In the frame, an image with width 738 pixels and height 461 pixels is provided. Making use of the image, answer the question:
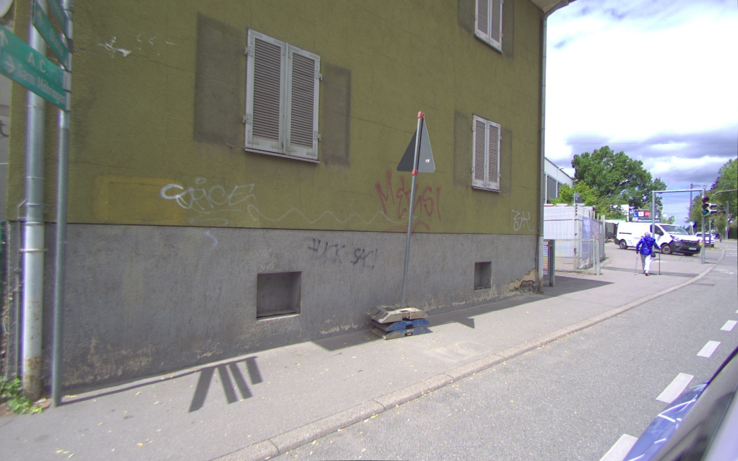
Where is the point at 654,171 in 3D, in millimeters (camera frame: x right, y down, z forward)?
(54522, -9925, 71581)

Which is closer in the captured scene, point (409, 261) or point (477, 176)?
point (409, 261)

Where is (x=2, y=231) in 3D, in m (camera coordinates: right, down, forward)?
(-2.93, 0.04, 3.08)

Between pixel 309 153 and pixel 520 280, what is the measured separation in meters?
5.76

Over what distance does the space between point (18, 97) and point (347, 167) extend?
11.0ft

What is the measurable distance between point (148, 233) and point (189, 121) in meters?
1.15

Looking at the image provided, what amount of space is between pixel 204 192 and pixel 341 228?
6.00 ft

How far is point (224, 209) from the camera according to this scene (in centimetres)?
411

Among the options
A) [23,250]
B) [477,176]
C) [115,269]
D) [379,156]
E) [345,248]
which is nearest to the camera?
[23,250]

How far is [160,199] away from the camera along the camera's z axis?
370 cm

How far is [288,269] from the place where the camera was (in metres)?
4.62

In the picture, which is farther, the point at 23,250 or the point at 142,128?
the point at 142,128

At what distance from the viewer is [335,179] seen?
5086mm

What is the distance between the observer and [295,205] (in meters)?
4.69

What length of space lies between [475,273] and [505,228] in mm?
1347

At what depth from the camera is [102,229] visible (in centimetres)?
341

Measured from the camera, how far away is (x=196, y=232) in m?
3.91

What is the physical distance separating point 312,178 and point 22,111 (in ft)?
9.04

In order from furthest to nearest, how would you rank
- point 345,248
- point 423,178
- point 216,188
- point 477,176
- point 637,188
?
point 637,188 > point 477,176 > point 423,178 > point 345,248 > point 216,188

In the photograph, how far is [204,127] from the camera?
3.99 metres

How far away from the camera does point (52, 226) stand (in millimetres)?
3167

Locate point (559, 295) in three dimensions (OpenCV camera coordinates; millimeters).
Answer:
(4404, 1494, 8585)

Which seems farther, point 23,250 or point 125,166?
point 125,166
